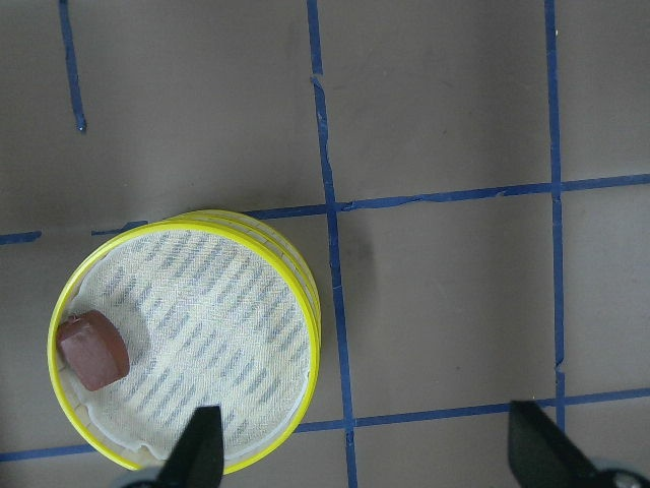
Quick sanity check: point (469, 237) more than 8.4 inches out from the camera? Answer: Yes
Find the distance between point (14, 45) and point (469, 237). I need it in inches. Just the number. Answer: 19.5
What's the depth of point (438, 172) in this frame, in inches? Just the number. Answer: 19.2
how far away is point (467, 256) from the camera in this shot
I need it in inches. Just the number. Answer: 19.7
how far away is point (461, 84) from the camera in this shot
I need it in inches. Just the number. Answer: 18.7
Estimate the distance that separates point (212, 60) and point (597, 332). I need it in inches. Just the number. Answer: 19.6
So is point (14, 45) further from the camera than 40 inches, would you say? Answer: No
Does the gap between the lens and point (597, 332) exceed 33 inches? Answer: No
